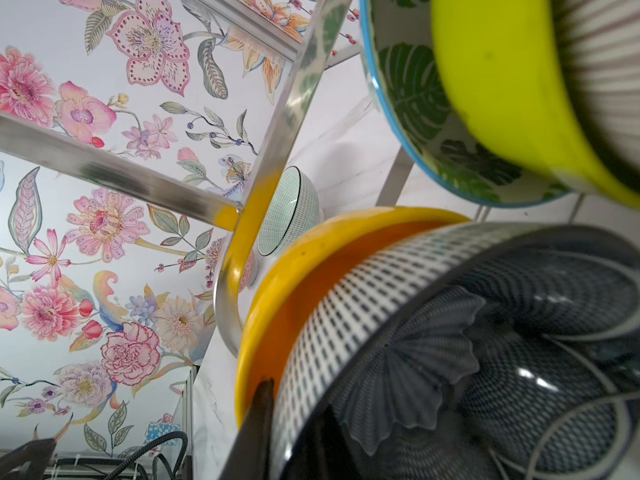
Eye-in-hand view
Prompt: Is the green-leaf white bowl at pixel column 489, row 181's pixel x-coordinate greater than half the image width?
Response: yes

Prompt: Which way should the green-leaf white bowl at pixel column 489, row 181 slide to get closer to the centre of the photo, right or left?
Response: left

